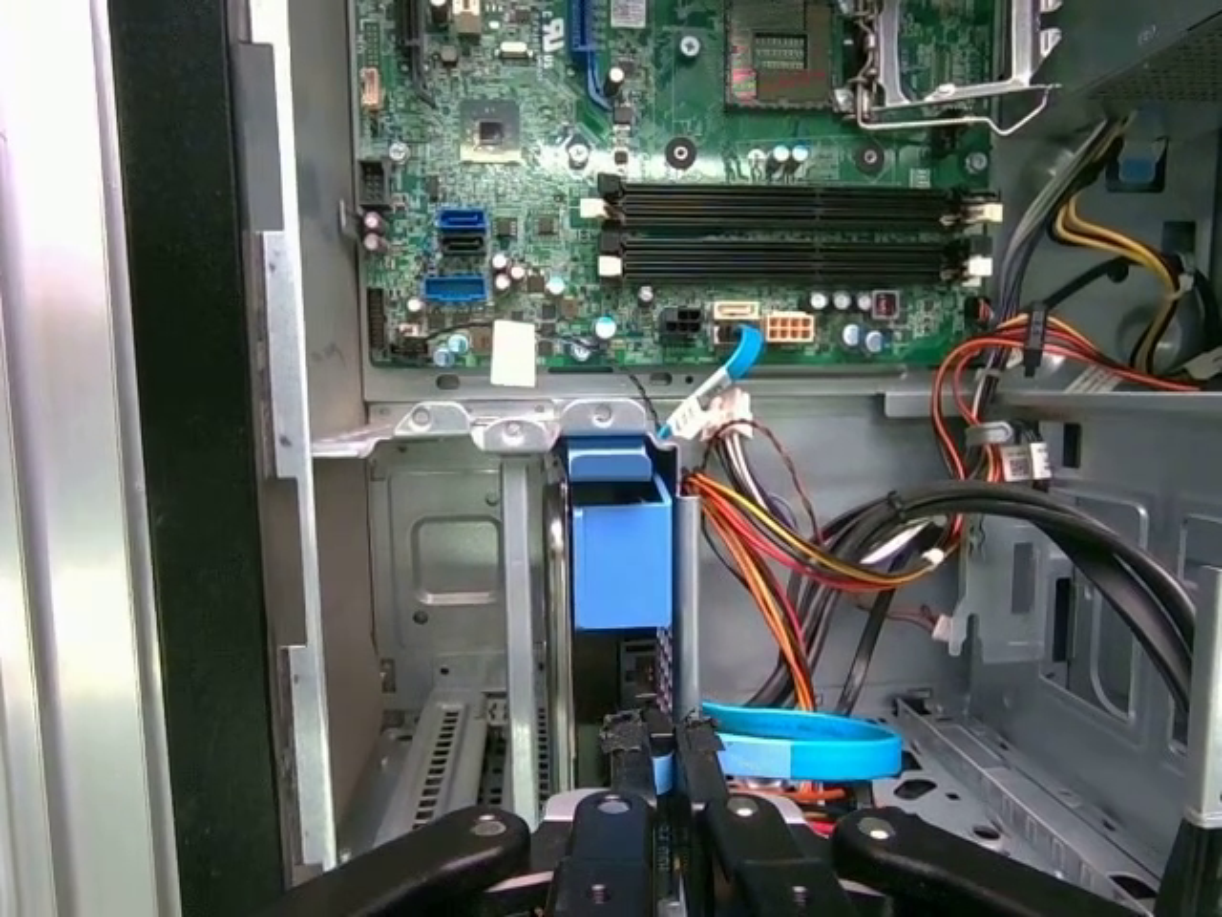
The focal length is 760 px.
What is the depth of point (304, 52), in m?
0.231
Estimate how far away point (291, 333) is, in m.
0.140
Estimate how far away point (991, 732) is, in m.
0.313
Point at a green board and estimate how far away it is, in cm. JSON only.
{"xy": [499, 67], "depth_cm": 28.3}
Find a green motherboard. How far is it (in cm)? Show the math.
Pixel: (642, 180)
Endpoints: (358, 184), (988, 184)
Apparent span = 988 - 358 = 630 px
Physical span ≈ 24.8 cm
Depth = focal length · physical span / apparent span = 760 · 24.8 / 630 = 29.9 cm
